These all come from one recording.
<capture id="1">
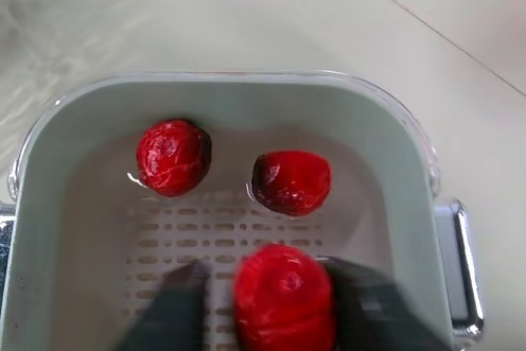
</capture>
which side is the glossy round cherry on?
left
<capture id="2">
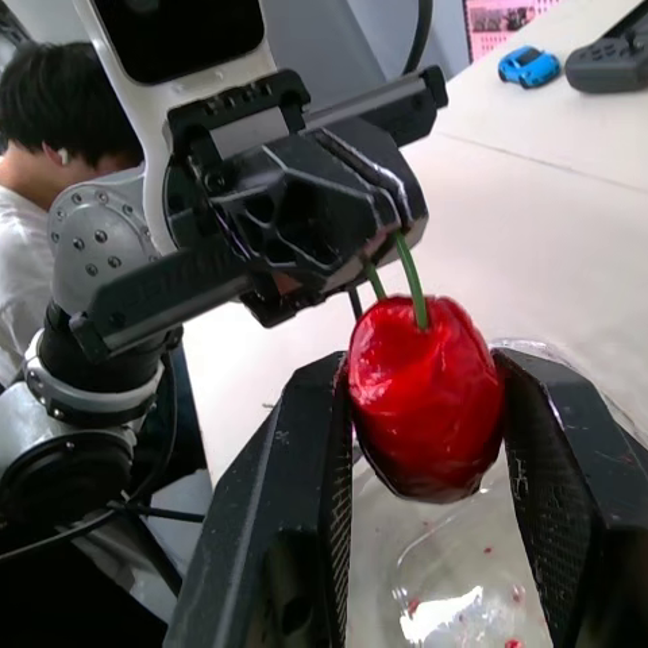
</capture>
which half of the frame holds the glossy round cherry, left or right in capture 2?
right
